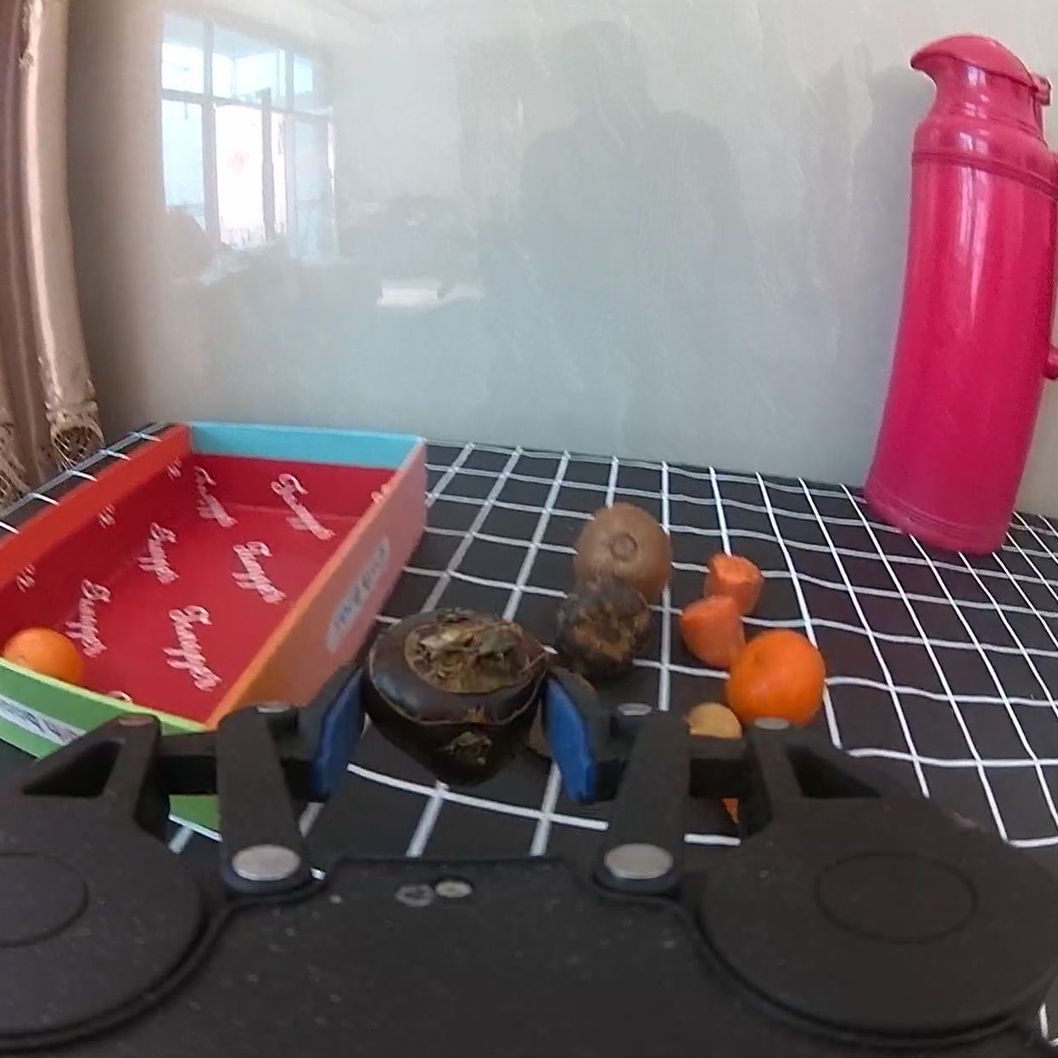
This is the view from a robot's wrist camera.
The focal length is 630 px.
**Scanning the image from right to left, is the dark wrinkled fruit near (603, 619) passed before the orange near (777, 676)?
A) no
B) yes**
A

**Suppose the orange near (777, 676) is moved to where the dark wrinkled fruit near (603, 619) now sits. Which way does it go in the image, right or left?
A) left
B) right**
A

